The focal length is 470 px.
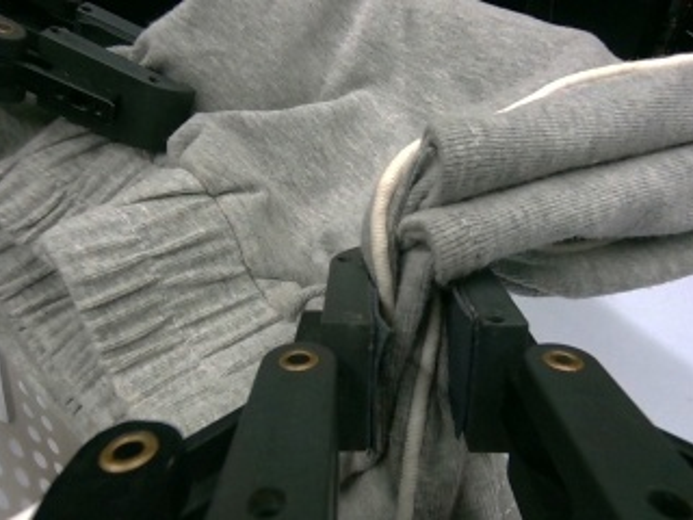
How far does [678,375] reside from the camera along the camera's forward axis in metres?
0.263

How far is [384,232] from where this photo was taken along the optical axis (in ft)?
0.281

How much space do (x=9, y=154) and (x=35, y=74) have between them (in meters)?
0.033

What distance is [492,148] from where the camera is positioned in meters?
0.073

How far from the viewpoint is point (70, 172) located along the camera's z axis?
0.145 metres

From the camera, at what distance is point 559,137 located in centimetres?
7.6

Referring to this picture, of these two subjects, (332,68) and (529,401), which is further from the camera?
(332,68)

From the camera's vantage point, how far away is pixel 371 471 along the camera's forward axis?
0.078m

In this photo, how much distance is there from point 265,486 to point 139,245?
78 mm

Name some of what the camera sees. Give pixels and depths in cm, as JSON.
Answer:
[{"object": "ribbed cuff", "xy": [111, 269], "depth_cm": 10.5}]

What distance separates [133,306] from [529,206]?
0.275 feet

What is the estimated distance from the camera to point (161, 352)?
103mm

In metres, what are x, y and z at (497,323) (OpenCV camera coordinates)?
(0.022, 0.009, 0.068)

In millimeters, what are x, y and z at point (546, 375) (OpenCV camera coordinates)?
(27, 15, 61)

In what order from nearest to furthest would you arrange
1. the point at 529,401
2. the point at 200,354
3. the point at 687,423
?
the point at 529,401, the point at 200,354, the point at 687,423

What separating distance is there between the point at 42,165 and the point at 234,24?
0.234 ft

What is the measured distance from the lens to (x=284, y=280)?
117 mm

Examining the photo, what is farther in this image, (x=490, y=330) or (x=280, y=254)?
(x=280, y=254)
